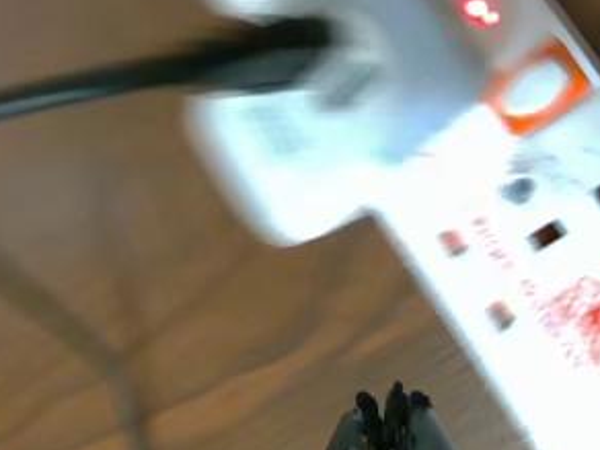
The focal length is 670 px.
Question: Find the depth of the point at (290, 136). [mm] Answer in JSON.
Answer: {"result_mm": 153}

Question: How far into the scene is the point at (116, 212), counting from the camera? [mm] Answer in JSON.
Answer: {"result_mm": 279}

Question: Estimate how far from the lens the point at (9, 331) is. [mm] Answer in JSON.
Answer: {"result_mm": 341}

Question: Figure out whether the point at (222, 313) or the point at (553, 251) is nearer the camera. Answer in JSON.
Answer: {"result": "point at (553, 251)"}

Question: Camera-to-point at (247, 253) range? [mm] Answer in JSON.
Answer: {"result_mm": 244}

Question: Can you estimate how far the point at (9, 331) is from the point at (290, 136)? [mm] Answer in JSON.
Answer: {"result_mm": 245}

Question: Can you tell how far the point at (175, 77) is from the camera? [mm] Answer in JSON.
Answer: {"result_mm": 116}

